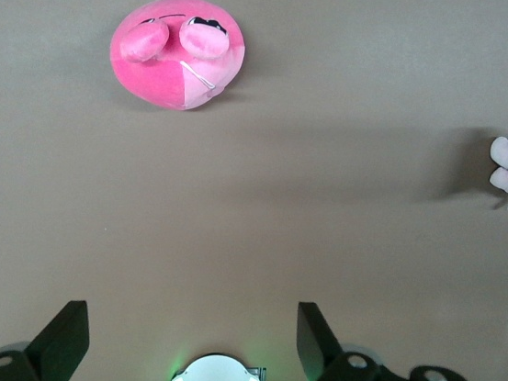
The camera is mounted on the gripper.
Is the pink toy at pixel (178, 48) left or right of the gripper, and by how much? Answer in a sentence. The side offset from the fingertips to the pink toy at pixel (178, 48) works out to 3.5 centimeters to the left.
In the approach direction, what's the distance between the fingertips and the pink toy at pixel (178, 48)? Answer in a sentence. In the gripper's forward direction, the gap from the tips to the pink toy at pixel (178, 48) measures 27.5 centimeters.
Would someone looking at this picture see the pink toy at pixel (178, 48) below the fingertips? No.
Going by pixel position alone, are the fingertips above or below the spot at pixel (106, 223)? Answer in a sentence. In the 2D image, the fingertips are below the spot at pixel (106, 223).
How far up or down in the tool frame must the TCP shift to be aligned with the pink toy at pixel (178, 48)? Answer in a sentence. The up/down move of the end effector in its own frame that lines it up with the pink toy at pixel (178, 48) is 20.6 centimeters up.
